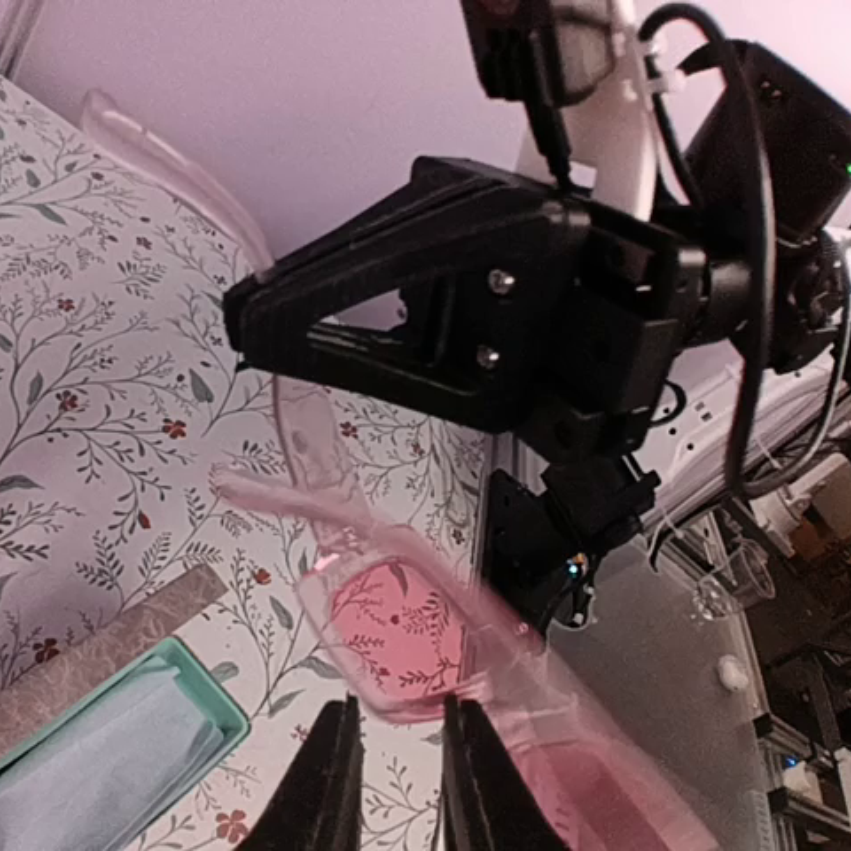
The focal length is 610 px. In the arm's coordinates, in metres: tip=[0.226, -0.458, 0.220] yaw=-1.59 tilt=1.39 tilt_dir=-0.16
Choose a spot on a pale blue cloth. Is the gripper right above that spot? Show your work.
Pale blue cloth: pixel (100, 779)
Spot straight below the gripper: (114, 838)
Error right in the picture ≈ -0.011 m
Error up in the picture ≈ 0.026 m
Picture right, in the arm's axes = (cos(yaw), sin(yaw)) = (cos(-1.59), sin(-1.59)) = (-0.019, -1.000)
Picture up, in the arm's axes = (-sin(yaw), cos(yaw)) = (1.000, -0.019)
Move = error right × picture right + error up × picture up = -0.011 × (-0.019, -1.000) + 0.026 × (1.000, -0.019) = (0.026, 0.011) m
Target = tip + move = (0.226, -0.458) + (0.026, 0.011) = (0.252, -0.447) m
Distance to move = √(0.026² + 0.011²) = 0.028 m
Lined up (within 0.02 m)? 0.028 ≥ 0.02, so no
